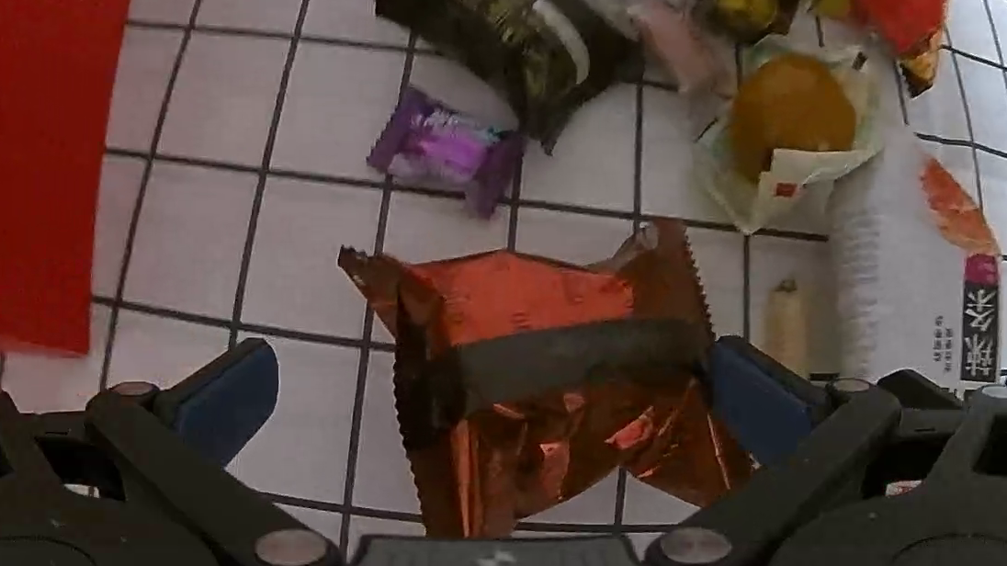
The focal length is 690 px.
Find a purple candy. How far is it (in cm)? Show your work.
Pixel: (443, 152)
Edge pixels: (385, 126), (510, 181)
Size in the image = √((510 − 385)² + (181 − 126)²) = 137 px
Real size ≈ 4.0 cm
Distance from the camera = focal length × real size / size in the image = 690 × 4.0 / 137 = 20.1 cm
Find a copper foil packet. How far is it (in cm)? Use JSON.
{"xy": [548, 350], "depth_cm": 13.3}
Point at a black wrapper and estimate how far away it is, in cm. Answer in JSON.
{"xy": [512, 28], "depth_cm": 18.8}
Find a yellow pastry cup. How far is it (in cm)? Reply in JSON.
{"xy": [792, 120], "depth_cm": 18.7}
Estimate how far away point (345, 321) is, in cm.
18.5
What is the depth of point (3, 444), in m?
0.067
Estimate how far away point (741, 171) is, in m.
0.194
